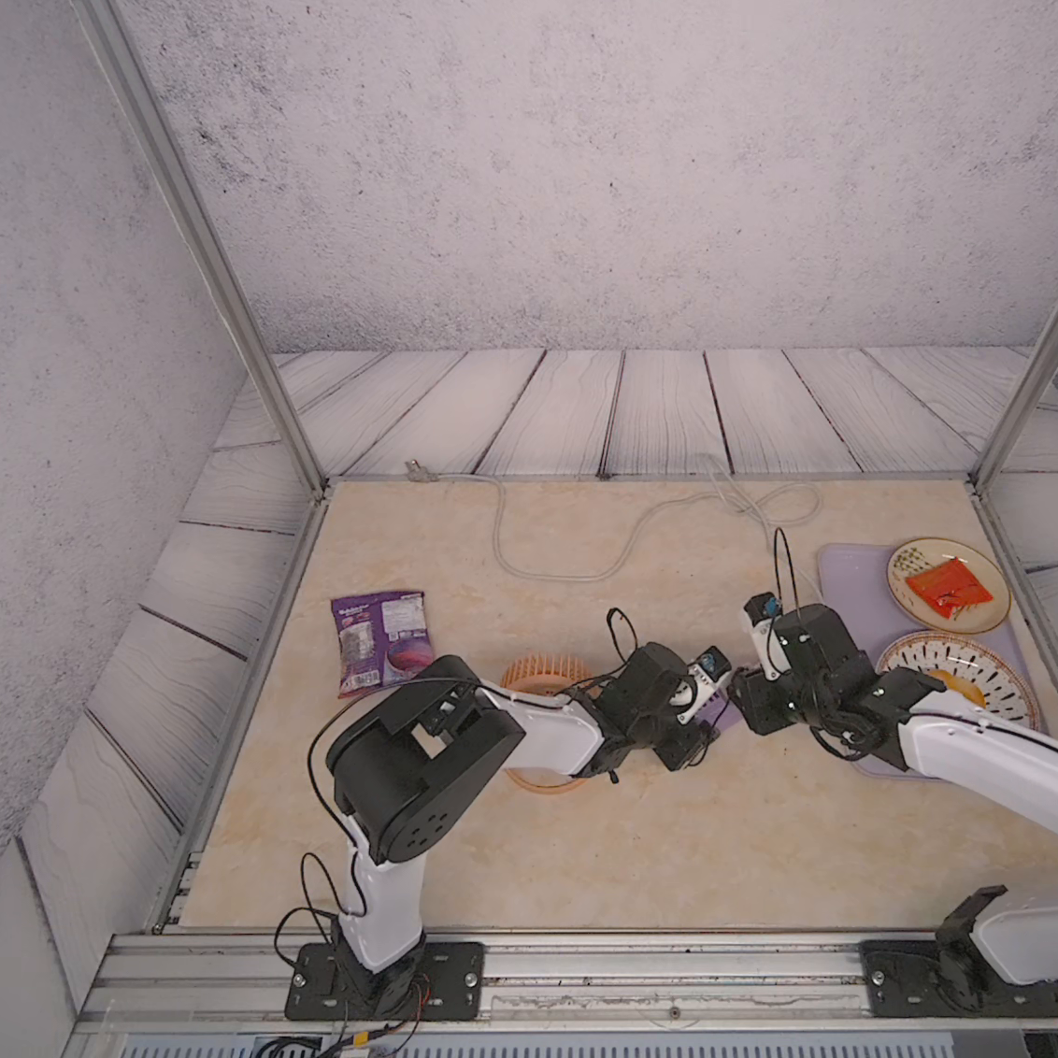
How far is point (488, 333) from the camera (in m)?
1.060
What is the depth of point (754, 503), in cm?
118.7
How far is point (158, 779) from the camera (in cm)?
84.5
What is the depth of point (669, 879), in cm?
82.1
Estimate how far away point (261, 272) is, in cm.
97.6
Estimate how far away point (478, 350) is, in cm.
107.9
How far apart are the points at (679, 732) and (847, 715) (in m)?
0.251
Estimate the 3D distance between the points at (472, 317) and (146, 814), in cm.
75.9
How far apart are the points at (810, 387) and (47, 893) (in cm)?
113.6
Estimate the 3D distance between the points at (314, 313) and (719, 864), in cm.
92.5
